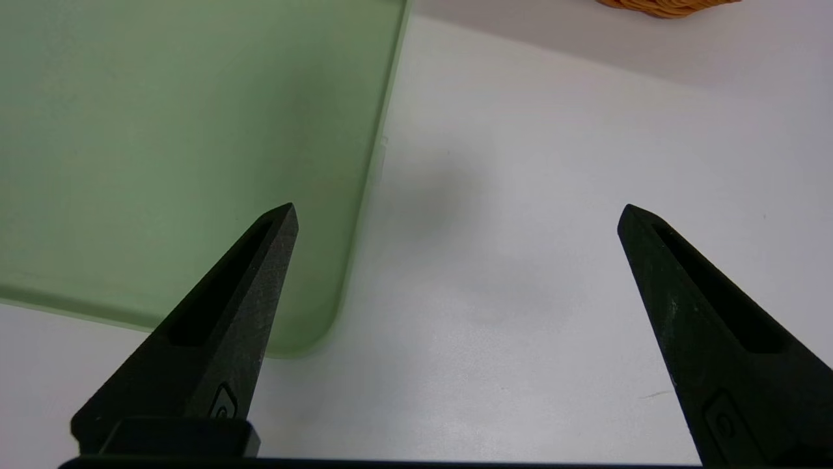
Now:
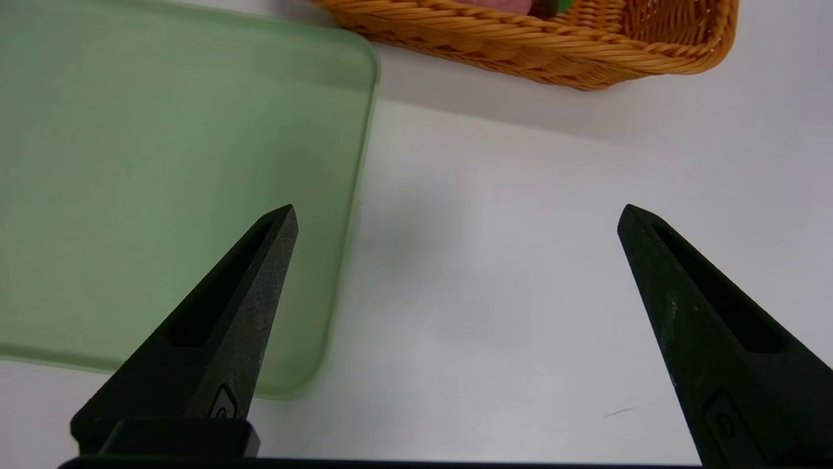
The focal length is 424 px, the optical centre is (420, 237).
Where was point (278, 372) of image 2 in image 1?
[286, 329]
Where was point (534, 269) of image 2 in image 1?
[579, 231]
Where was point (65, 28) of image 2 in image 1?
out of view
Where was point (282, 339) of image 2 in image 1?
[290, 293]
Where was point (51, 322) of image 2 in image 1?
[36, 259]
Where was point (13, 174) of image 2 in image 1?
out of view
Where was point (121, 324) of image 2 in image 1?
[113, 266]
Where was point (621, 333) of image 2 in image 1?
hidden
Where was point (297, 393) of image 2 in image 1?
[306, 353]
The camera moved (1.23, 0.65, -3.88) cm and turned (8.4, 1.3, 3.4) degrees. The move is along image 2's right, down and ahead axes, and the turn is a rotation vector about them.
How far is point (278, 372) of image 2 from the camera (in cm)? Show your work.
In image 1: (286, 329)
Lens distortion: small
Without the rotation = (286, 329) rotated by (-8.4, -1.3, -3.4) degrees = (277, 406)
Shift in y = 406 - 372 = 34 px
Pixels from centre = 406 - 237 = 169 px
Depth = (focal length × move down - pixels from centre × move ahead) / shift = (424 × 0.65 - 169 × (-3.88)) / 34 = (275.6 - (-655.72)) / 34 = 931.32 / 34 = 27.4 cm
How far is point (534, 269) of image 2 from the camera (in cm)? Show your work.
In image 1: (579, 231)
Lens distortion: small
Without the rotation = (579, 231) rotated by (-8.4, -1.3, -3.4) degrees = (570, 284)
Shift in x = 570 - 534 = 36 px
Pixels from centre = 570 - 420 = 150 px
Depth = (focal length × move right - pixels from centre × move ahead) / shift = (424 × 1.23 - 150 × (-3.88)) / 36 = (521.52 - (-582)) / 36 = 1103.52 / 36 = 30.7 cm
